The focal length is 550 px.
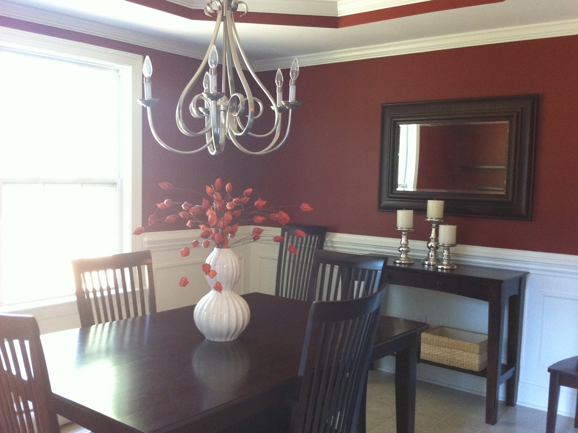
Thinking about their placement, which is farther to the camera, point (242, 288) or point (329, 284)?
point (242, 288)

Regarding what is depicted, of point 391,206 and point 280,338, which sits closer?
point 280,338

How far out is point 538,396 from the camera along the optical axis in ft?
11.3

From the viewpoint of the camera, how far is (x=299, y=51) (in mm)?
4204

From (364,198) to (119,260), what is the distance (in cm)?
204

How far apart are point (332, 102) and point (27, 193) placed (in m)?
2.26

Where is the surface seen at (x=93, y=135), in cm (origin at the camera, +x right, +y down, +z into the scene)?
(-132, -55, 370)

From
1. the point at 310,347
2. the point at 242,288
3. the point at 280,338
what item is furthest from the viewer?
the point at 242,288

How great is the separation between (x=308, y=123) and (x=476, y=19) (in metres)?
1.55

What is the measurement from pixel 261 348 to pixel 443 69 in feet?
8.13

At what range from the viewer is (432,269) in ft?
11.3

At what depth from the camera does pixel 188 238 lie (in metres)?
4.25

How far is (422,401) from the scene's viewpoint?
3547 mm

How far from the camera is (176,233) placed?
4.16 metres

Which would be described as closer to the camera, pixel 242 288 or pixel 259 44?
pixel 259 44

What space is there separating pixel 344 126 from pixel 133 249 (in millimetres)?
1815

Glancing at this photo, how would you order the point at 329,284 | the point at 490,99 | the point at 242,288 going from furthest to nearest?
the point at 242,288
the point at 490,99
the point at 329,284

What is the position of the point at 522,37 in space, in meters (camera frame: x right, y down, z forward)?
(1.44, -1.11, 3.40)

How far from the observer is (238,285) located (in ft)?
15.6

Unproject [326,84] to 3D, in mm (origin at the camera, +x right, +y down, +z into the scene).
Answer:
(292, -1029, 4278)

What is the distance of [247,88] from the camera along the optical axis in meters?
2.22

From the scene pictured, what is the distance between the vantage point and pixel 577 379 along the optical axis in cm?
279

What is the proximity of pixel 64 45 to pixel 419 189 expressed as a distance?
250 cm
